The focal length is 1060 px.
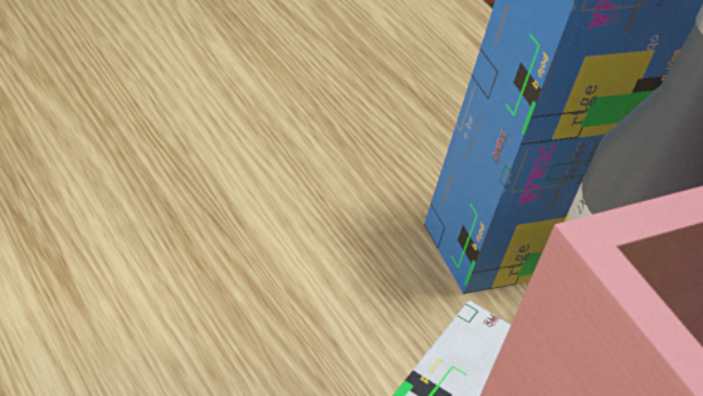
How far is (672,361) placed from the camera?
287 mm

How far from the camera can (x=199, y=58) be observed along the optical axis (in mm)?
711

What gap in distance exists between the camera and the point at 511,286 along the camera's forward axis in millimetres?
608

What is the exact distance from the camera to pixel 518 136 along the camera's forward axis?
1.706 feet

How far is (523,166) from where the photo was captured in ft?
1.750

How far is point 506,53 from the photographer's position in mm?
521

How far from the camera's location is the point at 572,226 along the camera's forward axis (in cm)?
32.0

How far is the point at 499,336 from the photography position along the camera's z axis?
0.526 metres

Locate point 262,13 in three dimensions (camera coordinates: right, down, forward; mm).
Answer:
(-64, -133, 763)

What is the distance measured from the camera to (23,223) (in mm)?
576
